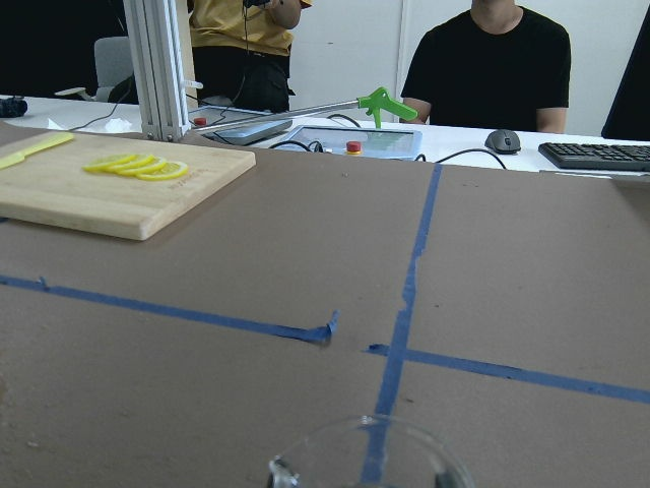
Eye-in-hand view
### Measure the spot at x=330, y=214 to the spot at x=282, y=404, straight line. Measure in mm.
259 millimetres.

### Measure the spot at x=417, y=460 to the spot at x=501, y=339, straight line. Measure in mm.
124 millimetres.

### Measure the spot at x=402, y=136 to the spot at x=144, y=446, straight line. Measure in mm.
919 millimetres.

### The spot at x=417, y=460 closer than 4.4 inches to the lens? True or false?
False.

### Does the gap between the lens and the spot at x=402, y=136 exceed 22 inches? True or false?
True.

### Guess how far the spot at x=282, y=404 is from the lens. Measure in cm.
25 centimetres.

